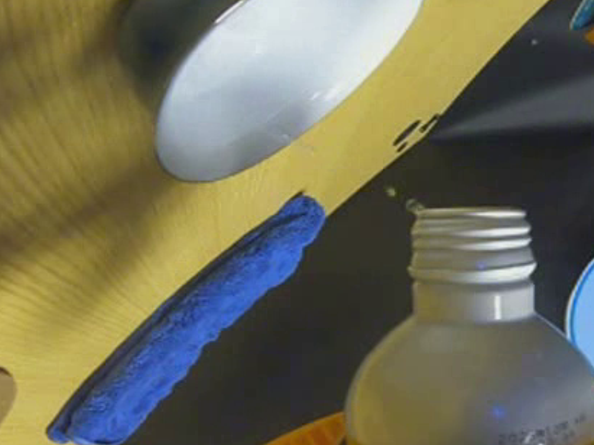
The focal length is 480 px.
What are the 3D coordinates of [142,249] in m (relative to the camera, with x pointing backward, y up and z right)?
(-0.238, -0.015, -0.085)

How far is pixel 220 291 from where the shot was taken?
363 millimetres

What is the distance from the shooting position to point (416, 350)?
9.8 centimetres

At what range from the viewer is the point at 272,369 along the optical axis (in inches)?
21.84

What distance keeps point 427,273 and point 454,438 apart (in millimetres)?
43

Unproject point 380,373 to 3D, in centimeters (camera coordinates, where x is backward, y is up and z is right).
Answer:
(-10.1, -4.0, 1.8)

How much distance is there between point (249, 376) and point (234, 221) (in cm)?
31.3

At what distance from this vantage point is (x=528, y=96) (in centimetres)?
57.2

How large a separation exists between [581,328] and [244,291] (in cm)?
43.6

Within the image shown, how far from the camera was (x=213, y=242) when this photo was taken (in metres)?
0.327

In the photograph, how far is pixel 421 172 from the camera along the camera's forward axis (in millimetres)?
626

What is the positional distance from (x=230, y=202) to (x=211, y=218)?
0.016 meters

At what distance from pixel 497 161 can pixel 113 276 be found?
21.07 inches

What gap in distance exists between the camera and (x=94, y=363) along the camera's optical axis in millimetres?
292

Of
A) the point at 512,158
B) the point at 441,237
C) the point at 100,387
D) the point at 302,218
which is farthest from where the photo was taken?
the point at 512,158

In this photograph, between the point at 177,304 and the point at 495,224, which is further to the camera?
the point at 177,304

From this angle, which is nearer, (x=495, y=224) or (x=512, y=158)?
(x=495, y=224)

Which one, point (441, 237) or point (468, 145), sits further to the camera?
point (468, 145)

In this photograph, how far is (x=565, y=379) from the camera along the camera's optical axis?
83 millimetres

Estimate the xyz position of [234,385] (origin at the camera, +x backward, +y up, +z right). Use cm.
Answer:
(-55.1, -22.4, -9.2)

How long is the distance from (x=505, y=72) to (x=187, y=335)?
56.3 cm

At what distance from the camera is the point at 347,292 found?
1.938ft

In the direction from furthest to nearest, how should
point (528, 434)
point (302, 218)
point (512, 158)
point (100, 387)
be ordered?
point (512, 158) → point (302, 218) → point (100, 387) → point (528, 434)
